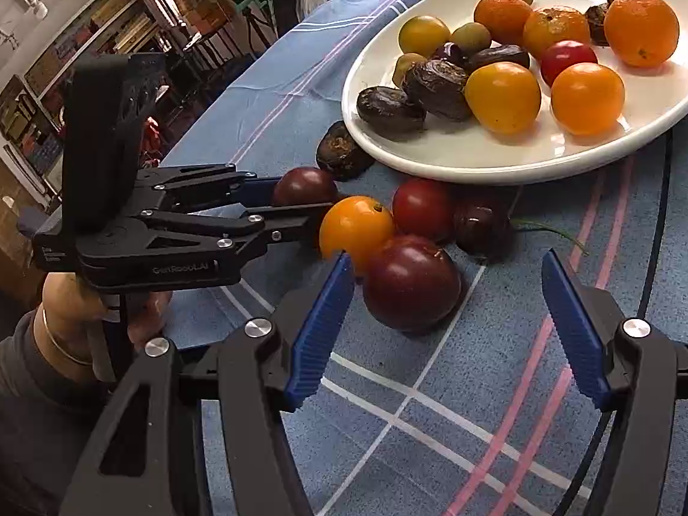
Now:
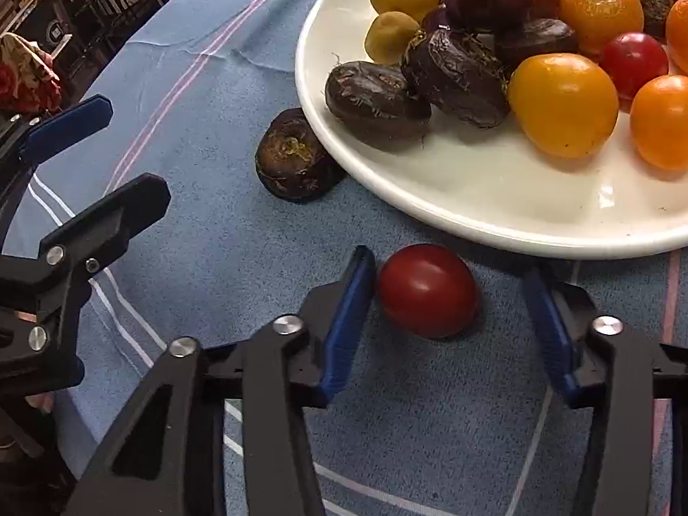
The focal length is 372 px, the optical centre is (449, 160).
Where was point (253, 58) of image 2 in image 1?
[324, 94]
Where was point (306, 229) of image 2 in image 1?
[344, 195]
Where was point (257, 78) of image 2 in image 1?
[326, 107]
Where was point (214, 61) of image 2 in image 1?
[296, 98]
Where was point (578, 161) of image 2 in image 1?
[516, 136]
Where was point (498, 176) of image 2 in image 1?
[463, 151]
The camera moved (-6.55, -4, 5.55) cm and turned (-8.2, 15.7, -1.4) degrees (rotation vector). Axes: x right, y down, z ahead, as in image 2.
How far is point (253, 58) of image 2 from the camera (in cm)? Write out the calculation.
Same point in image 1: (324, 94)
Lens distortion: too large to triangulate
Depth ≈ 21.0 cm
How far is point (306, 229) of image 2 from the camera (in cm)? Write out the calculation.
Same point in image 1: (344, 195)
Lens distortion: too large to triangulate
Depth ≈ 14.4 cm
